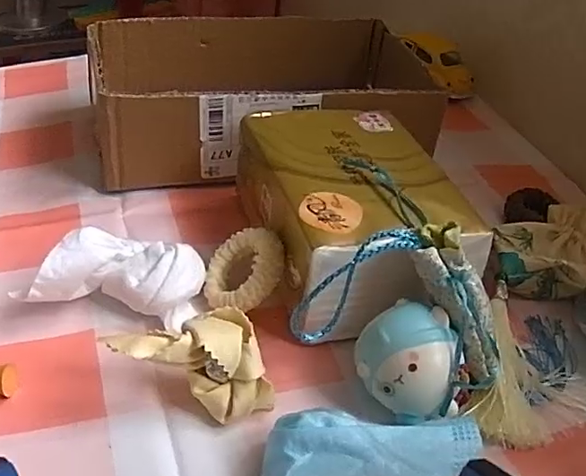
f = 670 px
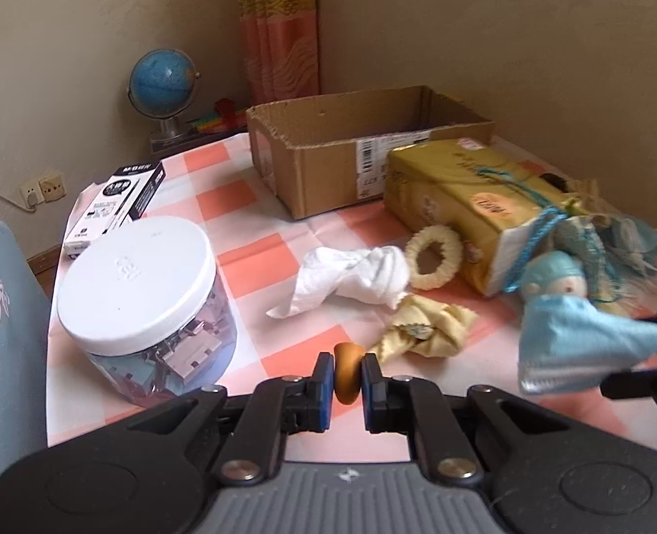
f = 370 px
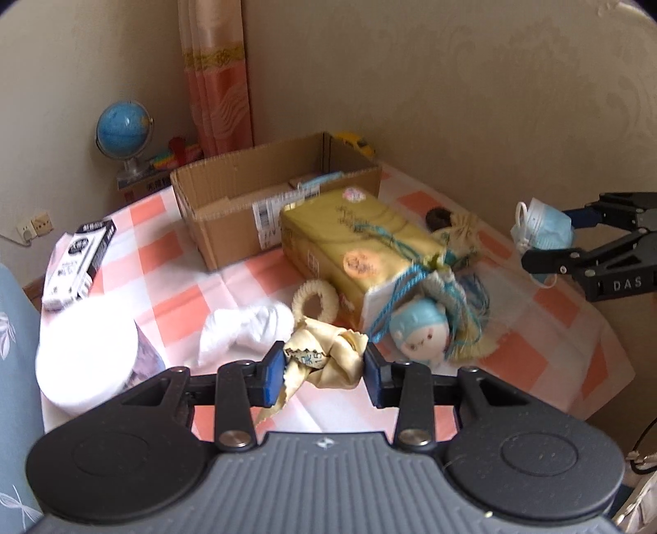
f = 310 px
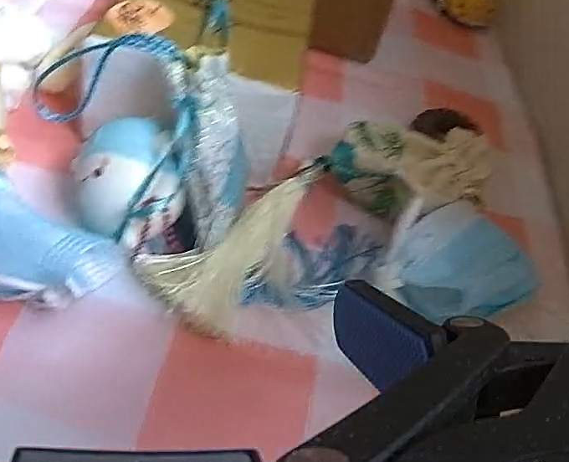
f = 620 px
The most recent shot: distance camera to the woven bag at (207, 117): 8.9 in
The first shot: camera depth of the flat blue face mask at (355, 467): 9.2 in
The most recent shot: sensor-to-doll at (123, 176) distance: 8.8 in
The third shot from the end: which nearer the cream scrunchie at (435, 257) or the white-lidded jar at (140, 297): The white-lidded jar
